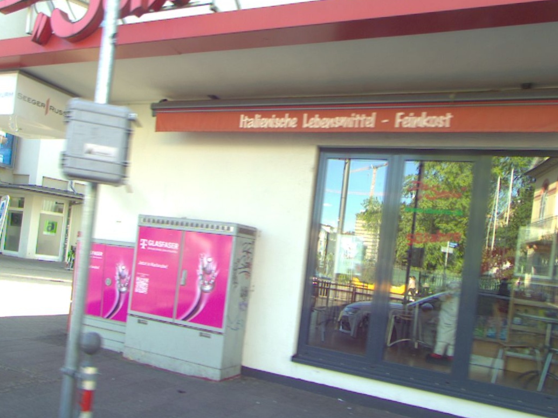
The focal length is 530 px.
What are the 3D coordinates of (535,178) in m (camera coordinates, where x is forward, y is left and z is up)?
(11.59, -5.31, 0.58)

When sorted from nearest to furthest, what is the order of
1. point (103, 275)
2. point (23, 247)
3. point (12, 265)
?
point (103, 275), point (12, 265), point (23, 247)

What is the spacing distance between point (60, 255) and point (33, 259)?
1.31m

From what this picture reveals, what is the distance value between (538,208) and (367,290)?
772 centimetres

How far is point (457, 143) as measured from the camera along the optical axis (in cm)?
560

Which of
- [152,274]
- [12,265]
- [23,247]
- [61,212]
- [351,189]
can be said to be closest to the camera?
[152,274]

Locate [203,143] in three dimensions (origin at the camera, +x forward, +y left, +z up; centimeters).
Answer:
(686, 98, 80)

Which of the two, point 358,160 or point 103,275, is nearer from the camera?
point 358,160

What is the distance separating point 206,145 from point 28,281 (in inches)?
501

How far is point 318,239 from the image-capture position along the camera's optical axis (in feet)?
19.9

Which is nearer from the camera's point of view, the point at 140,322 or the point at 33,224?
the point at 140,322

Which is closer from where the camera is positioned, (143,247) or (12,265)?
(143,247)

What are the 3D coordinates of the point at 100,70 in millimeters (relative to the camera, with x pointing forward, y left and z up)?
(2454, 823, 610)

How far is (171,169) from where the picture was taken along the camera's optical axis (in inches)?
277

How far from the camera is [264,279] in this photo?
6274 mm

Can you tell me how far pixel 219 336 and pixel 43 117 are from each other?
144 inches

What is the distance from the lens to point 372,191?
15945 mm

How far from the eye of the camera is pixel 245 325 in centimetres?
622

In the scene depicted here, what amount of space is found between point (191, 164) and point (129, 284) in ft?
5.55

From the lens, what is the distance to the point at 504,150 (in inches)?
214

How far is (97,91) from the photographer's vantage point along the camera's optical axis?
244 cm

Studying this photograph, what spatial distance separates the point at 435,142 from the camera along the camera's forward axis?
18.7 ft

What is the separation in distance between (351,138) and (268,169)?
1.02m
